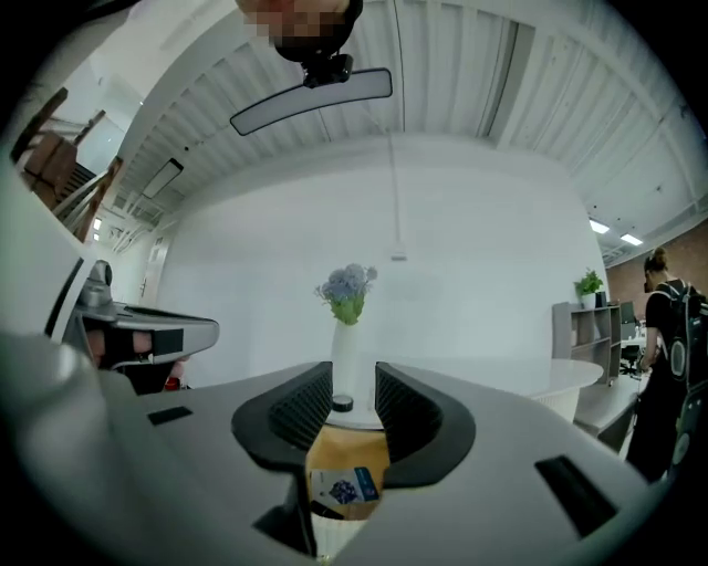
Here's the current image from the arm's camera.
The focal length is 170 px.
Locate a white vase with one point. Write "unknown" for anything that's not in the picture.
(344, 371)
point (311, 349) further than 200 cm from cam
No
